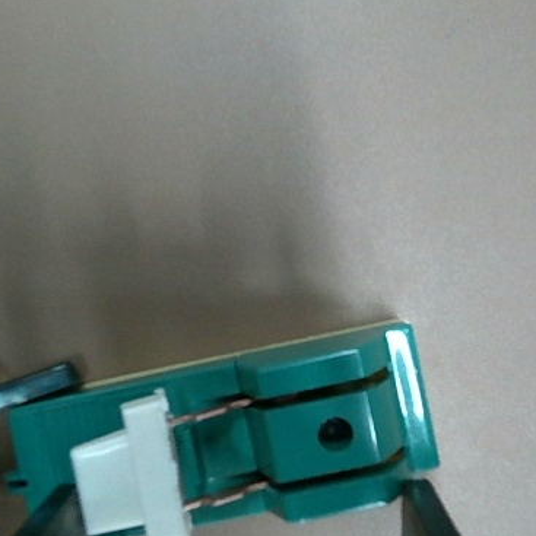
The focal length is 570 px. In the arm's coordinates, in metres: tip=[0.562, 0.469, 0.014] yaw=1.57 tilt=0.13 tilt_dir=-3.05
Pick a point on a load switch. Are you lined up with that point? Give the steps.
Load switch: at (250, 435)
Where the gripper would land: (247, 504)
Offset right in the image: about 0.002 m
Offset up in the image: about 0.022 m
Image right, in the arm's axes = (cos(yaw), sin(yaw)) = (cos(1.57), sin(1.57)) = (0.001, 1.000)
Image up, in the arm's axes = (-sin(yaw), cos(yaw)) = (-1.000, 0.001)
Move = offset right * image right + offset up * image up = 0.002 * (0.001, 1.000) + 0.022 * (-1.000, 0.001) = (-0.022, 0.002) m
Target = tip + move = (0.562, 0.469) + (-0.022, 0.002) = (0.540, 0.471) m
Length of the move = sqrt((-0.022)^2 + 0.002^2) = 0.022 m
Lined up (within 0.02 m)? 0.022 >= 0.02, so no
